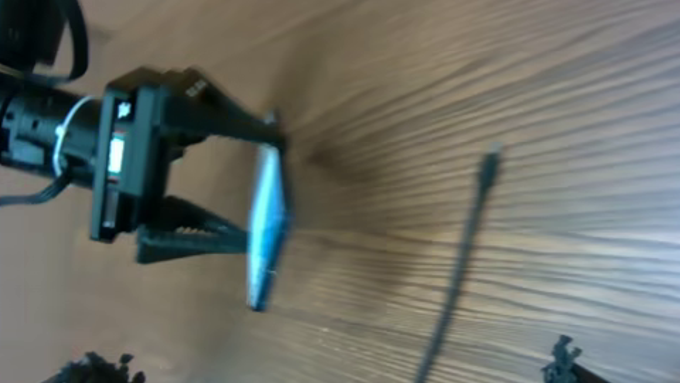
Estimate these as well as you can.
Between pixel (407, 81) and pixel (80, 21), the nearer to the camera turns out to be pixel (80, 21).
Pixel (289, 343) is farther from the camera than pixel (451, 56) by 2.5 in.
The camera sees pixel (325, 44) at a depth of 17.4 in.
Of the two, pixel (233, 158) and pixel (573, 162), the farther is pixel (233, 158).
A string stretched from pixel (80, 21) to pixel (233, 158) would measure 9.4 in.
